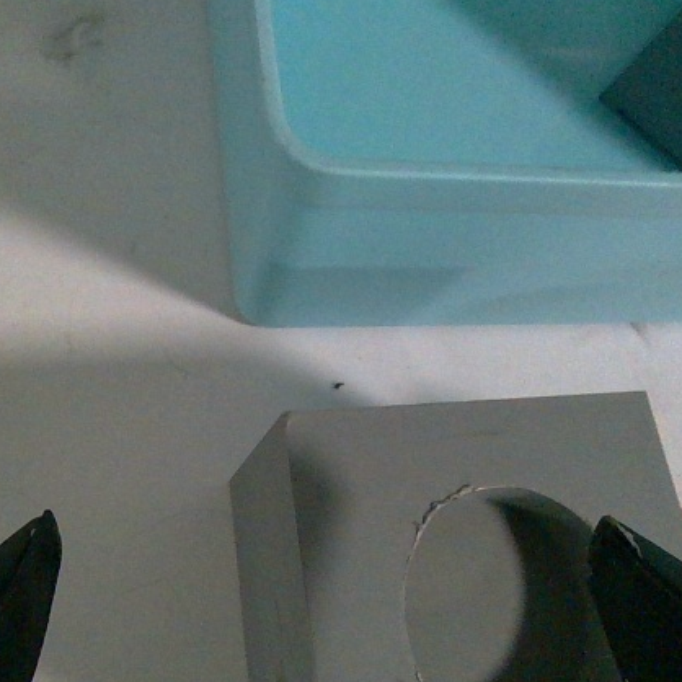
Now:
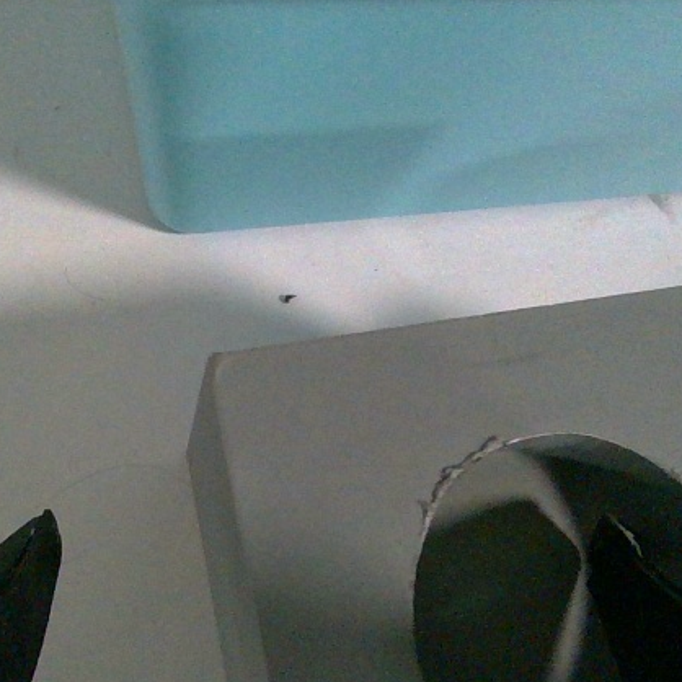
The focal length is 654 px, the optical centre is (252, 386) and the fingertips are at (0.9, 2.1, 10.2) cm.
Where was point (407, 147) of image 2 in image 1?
[444, 282]
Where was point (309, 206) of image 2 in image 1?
[362, 314]
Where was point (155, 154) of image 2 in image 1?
[256, 272]
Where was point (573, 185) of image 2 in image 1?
[569, 313]
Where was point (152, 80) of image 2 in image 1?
[270, 232]
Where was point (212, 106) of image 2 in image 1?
[312, 251]
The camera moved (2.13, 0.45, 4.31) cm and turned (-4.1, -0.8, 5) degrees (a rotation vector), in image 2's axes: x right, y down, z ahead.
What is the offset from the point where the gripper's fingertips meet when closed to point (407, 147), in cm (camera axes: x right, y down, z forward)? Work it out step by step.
Match in image 1: (444, 282)
Lens distortion: small
Corrected for the turn = (444, 282) rotated by (4.1, 0.8, -5) degrees = (445, 216)
Disparity in y = 216 - 147 = 69 px
Pixels from centre = 216 - 386 = -170 px
Depth = (focal length * move down - pixels from centre * move ahead) / disparity = (654 * 0.45 - (-170) * 4.31) / 69 = (294.3 - (-732.7)) / 69 = 1027 / 69 = 14.9 cm
Right of the camera = (x - centre x) * depth / focal length = (407 - 252) * 14.9 / 654 = 3.5 cm
Down from the camera = (y - centre y) * depth / focal length = (147 - 386) * 14.9 / 654 = -5.4 cm
Offset = (right, down, depth) - fingertips = (3.5, -5.4, 14.9) - (0.9, 2.1, 10.2) = (2.6, -7.5, 4.7) cm
Would the fingertips close on that exact spot? no
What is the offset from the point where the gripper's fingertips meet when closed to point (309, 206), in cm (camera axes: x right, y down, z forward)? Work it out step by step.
Match in image 1: (362, 314)
Lens distortion: small
Corrected for the turn = (362, 314) rotated by (4.1, 0.8, -5) degrees = (364, 256)
Disparity in x = 364 - 309 = 55 px
Pixels from centre = 364 - 252 = 112 px
Depth = (focal length * move right - pixels from centre * move ahead) / disparity = (654 * 2.13 - 112 * 4.31) / 55 = (1393.02 - 482.72) / 55 = 910.3 / 55 = 16.6 cm
Right of the camera = (x - centre x) * depth / focal length = (309 - 252) * 16.6 / 654 = 1.4 cm
Down from the camera = (y - centre y) * depth / focal length = (206 - 386) * 16.6 / 654 = -4.6 cm
Offset = (right, down, depth) - fingertips = (1.4, -4.6, 16.6) - (0.9, 2.1, 10.2) = (0.5, -6.7, 6.4) cm
Would the fingertips close on that exact spot? no
